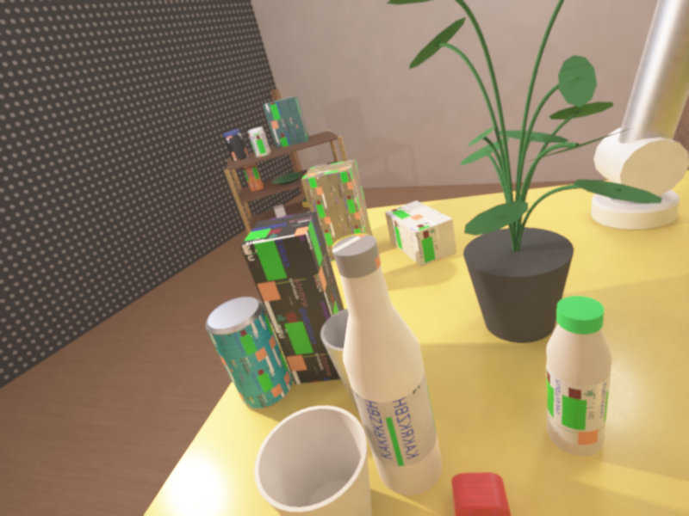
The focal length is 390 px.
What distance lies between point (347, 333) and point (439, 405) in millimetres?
186

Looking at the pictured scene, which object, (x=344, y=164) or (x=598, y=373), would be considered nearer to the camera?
(x=598, y=373)

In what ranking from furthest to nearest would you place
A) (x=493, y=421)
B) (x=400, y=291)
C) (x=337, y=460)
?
1. (x=400, y=291)
2. (x=493, y=421)
3. (x=337, y=460)

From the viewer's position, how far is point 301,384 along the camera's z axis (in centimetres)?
49.0

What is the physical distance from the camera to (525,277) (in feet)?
1.320

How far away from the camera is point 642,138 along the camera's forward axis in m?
0.571

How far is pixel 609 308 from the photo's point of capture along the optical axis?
48.0cm

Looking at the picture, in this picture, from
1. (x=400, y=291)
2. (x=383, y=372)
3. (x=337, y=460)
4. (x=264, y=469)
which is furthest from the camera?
(x=400, y=291)

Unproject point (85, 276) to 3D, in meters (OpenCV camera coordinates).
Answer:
(-1.583, 0.113, 2.413)

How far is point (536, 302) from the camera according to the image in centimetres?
42.3

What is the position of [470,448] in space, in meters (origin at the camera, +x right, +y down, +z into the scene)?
(0.117, 0.176, 0.365)

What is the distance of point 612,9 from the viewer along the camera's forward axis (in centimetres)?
218.2

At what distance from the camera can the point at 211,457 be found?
1.392 feet

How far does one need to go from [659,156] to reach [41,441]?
7.379 feet

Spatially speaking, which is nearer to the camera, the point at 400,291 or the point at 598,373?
the point at 598,373

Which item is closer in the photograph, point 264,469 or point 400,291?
point 264,469

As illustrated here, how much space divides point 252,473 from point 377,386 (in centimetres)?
20.4

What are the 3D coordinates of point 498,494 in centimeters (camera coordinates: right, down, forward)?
(11.8, 18.3, 30.4)

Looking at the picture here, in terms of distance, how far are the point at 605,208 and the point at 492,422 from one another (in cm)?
43.9

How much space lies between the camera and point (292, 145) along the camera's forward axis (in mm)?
1881

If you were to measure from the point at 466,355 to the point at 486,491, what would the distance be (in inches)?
6.95

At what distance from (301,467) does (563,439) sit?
22.7cm

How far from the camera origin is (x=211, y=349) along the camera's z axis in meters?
1.966
